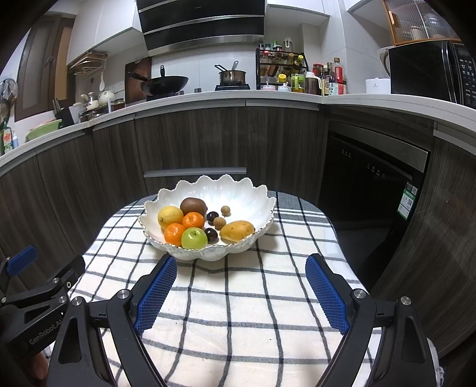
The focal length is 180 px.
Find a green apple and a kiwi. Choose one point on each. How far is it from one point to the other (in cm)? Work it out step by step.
Green apple: at (194, 238), depth ≈ 30.6 cm
Kiwi: at (190, 204), depth ≈ 39.4 cm
Gap across the image ≈ 6.5 cm
Depth gap = 39.4 - 30.6 = 8.8 cm
Total distance = √(gap across the image² + depth gap²) = √(6.5² + 8.8²) = 10.9 cm
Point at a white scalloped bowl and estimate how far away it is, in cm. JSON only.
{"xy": [248, 202], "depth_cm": 44.4}
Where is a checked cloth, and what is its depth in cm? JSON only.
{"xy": [243, 319], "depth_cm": 21.8}
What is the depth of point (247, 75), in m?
1.127
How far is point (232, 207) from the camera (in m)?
0.460
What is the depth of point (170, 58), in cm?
103.3
